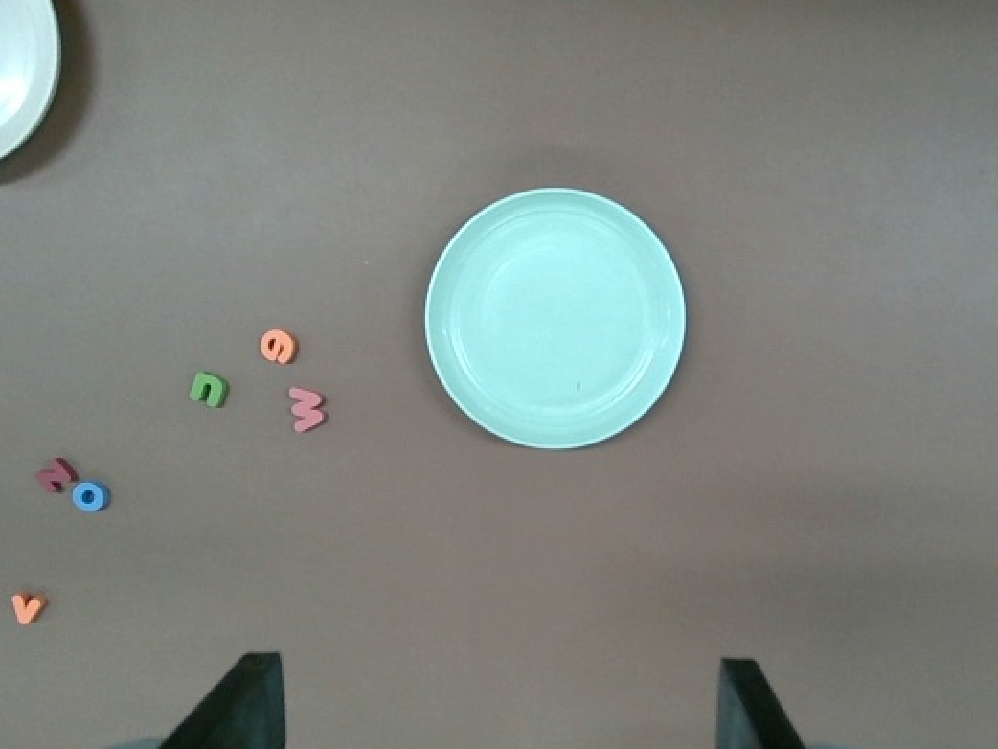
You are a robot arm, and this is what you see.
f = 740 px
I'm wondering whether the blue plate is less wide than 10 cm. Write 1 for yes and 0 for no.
0
